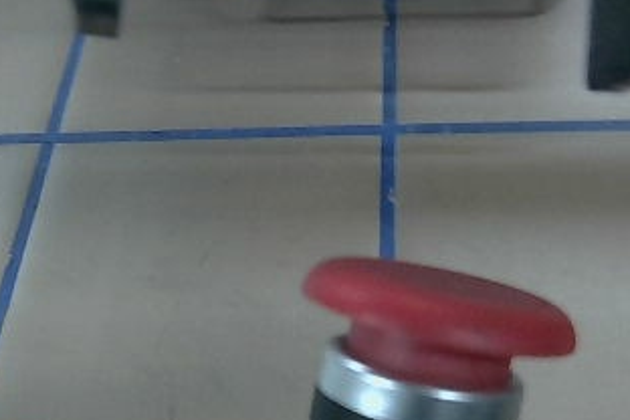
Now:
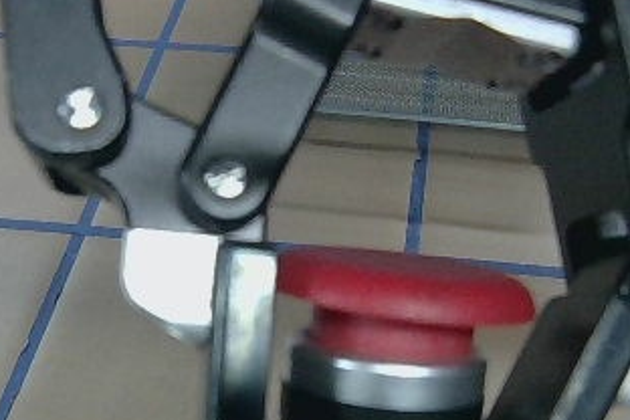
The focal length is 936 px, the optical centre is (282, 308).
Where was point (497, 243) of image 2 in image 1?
[478, 104]
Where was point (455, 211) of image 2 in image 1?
[432, 75]
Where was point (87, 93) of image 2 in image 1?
moved
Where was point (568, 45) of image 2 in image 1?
moved
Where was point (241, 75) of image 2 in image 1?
moved
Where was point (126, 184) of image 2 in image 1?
moved
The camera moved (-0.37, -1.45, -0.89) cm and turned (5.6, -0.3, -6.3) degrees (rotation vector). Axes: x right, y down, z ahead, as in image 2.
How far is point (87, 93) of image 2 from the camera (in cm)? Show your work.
Same point in image 1: it moved, so can't triangulate
Depth ≈ 12.6 cm
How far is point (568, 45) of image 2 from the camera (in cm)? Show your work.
Same point in image 1: it moved, so can't triangulate
Depth ≈ 13.7 cm
